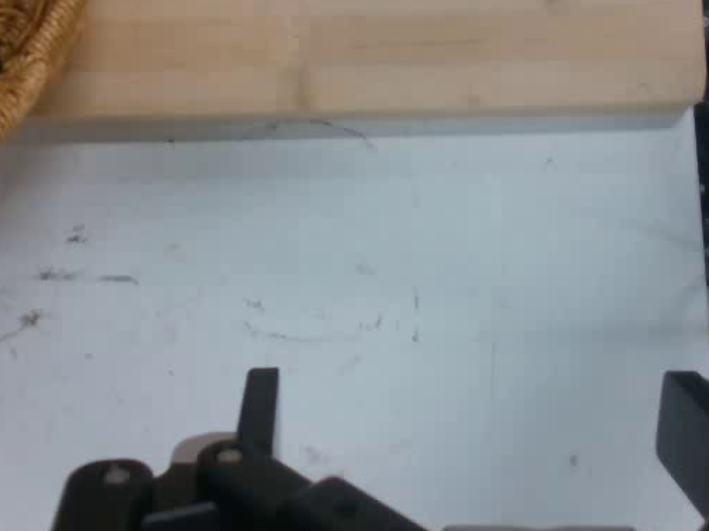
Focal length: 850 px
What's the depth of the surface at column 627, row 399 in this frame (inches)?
About 18.2 in.
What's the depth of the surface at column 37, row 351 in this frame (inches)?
About 17.9 in.
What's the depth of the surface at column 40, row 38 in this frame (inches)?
About 14.5 in.
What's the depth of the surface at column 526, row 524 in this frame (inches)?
About 17.7 in.
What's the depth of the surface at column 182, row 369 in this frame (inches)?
About 18.0 in.
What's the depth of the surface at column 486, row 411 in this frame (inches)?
About 18.0 in.
